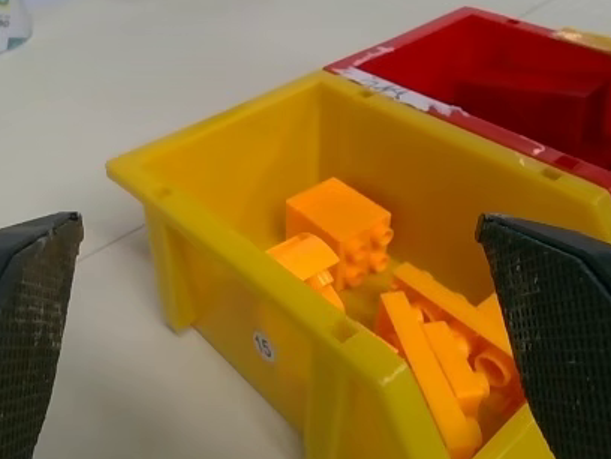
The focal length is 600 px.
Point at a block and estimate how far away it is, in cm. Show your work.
Pixel: (331, 210)
Endpoints: (306, 191), (381, 270)
Size in the image = √((381 - 306)² + (270 - 191)²) = 109 px
Actual size ≈ 5.0 cm
Distance from the camera = focal length × actual size / size in the image = 600 × 5.0 / 109 = 27.5 cm
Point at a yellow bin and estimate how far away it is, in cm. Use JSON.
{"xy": [373, 402], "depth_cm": 14.7}
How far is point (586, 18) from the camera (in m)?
0.511
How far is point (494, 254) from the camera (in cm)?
9.7
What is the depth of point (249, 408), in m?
0.223
